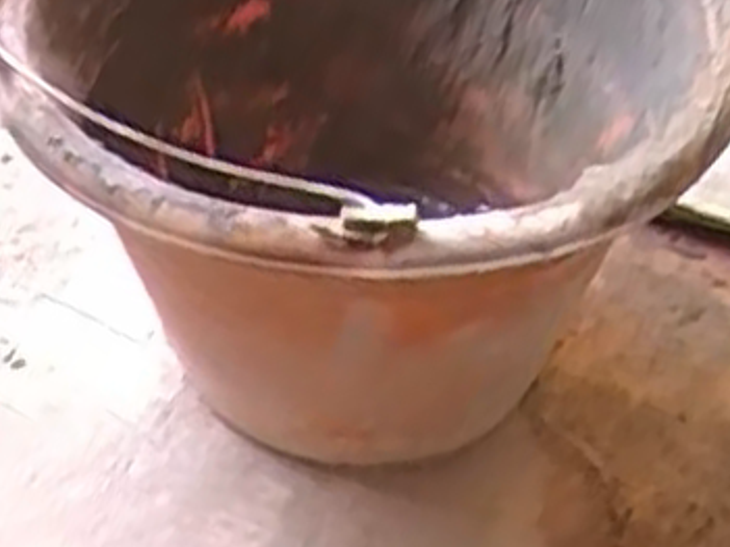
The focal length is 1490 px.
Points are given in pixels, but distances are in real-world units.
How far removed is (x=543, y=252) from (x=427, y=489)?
18.2cm

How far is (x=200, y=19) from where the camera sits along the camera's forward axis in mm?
629

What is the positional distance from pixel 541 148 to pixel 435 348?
0.514 feet

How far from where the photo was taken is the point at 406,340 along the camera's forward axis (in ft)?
1.70

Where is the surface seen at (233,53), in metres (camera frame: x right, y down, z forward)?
(-0.056, -0.094, 0.637)

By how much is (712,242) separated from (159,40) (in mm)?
267

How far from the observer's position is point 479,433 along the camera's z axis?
1.981 feet

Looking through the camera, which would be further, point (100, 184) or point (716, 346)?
point (716, 346)

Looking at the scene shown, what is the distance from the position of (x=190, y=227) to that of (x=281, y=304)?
63 mm

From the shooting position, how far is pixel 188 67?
644mm

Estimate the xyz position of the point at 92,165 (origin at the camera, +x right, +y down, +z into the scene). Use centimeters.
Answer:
(-8.5, -3.4, 46.1)

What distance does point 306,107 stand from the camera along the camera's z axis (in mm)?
655

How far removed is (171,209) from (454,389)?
15.4cm

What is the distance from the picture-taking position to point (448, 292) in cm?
48.5

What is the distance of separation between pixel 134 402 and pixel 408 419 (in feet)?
0.40

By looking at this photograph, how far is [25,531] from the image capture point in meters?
0.56

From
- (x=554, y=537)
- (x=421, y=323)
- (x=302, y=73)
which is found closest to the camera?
(x=421, y=323)

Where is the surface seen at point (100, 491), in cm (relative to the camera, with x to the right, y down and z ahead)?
(-10.5, 8.7, 58.5)

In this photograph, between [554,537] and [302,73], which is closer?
[554,537]

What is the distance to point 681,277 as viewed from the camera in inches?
26.92

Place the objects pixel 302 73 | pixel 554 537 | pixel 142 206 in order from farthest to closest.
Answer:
1. pixel 302 73
2. pixel 554 537
3. pixel 142 206

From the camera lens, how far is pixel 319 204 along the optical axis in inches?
17.68

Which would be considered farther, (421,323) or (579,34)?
(579,34)
